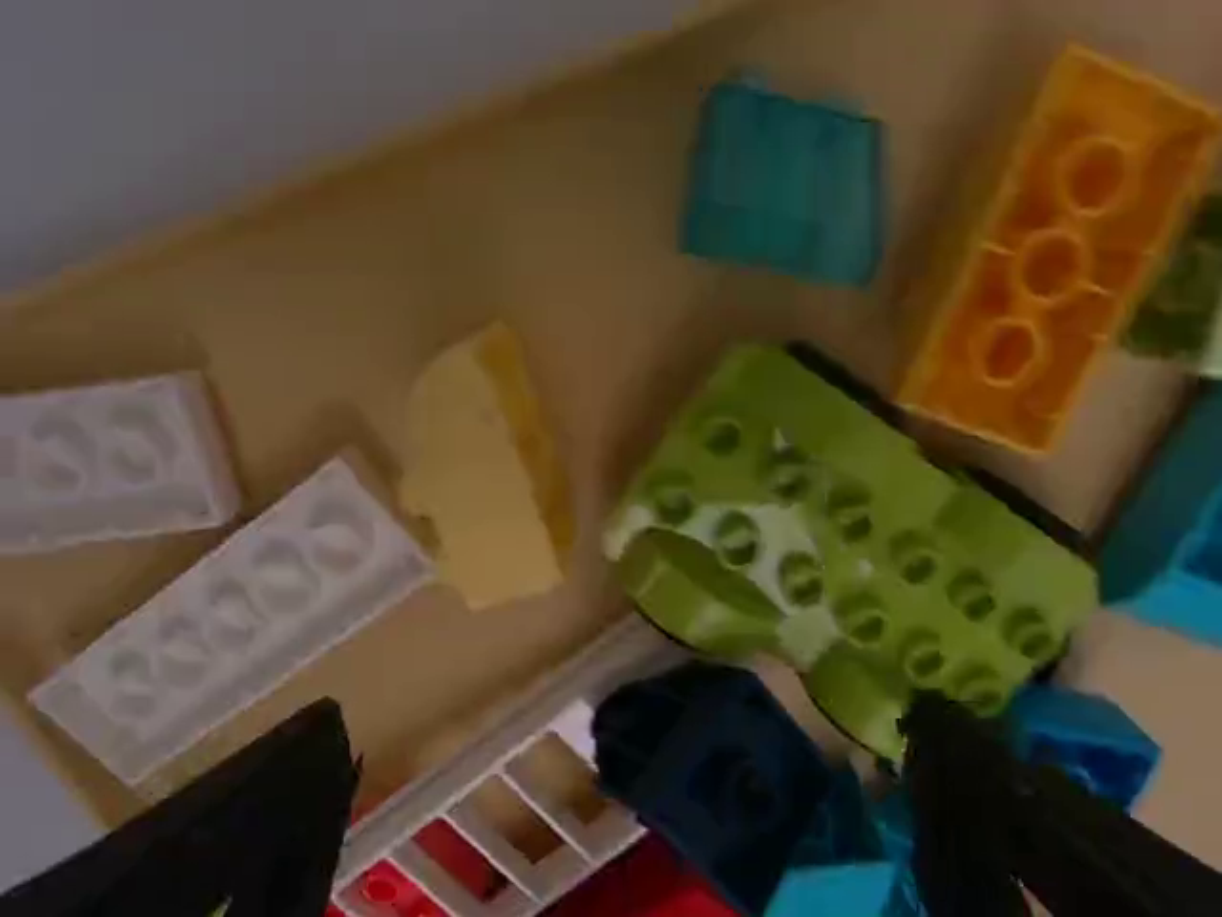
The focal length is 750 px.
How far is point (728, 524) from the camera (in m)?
0.14
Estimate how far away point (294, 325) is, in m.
0.15
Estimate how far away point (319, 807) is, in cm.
7.7
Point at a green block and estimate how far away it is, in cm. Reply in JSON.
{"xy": [787, 526], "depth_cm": 14.2}
